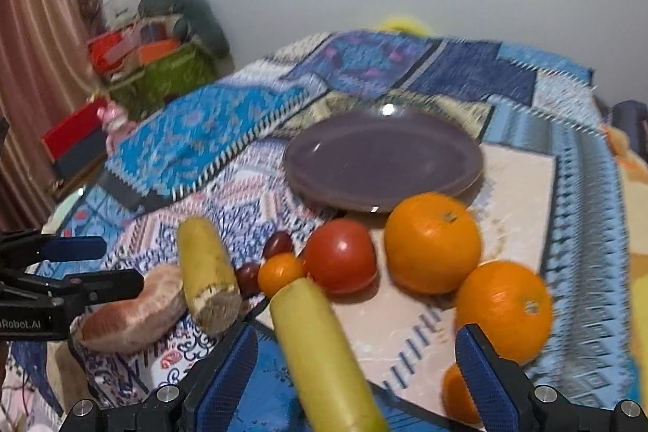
Operator: Someone told to hand over the right one of the red tomato located at (341, 255) and the peeled pomelo segment, as seen in this photo, gives the red tomato located at (341, 255). Was that wrong?
Robot: No.
Operator: Which way should the wrist camera pan, left or right, to bring the peeled pomelo segment to the middle of the image?
Robot: Left.
